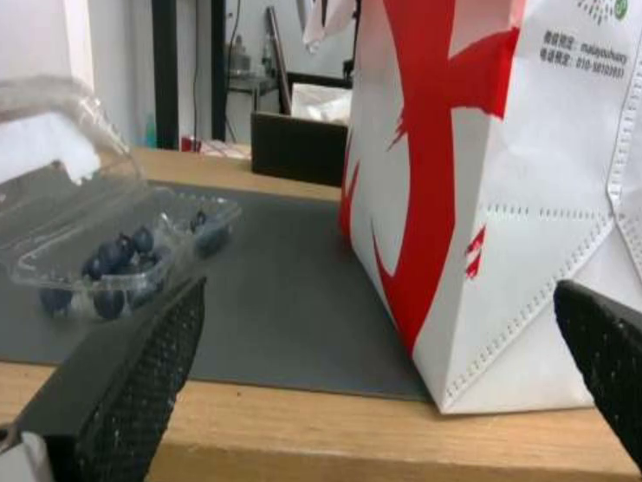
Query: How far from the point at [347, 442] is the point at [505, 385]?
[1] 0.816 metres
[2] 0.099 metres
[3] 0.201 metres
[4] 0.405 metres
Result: 2
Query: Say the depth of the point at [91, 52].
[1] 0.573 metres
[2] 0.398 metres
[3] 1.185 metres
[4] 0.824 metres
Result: 4
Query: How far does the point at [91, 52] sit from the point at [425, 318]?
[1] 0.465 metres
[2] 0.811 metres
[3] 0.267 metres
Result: 2
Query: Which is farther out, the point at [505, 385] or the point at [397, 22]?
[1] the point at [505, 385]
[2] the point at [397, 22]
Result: 2
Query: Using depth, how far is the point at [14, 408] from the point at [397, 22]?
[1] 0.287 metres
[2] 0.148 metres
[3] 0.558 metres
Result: 1
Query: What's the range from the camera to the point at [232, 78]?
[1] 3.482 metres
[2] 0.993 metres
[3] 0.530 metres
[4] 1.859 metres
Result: 4
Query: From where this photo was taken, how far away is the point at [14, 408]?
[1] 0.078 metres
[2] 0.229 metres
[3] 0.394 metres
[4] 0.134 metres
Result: 2
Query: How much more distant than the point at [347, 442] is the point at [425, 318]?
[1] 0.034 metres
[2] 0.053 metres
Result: 1
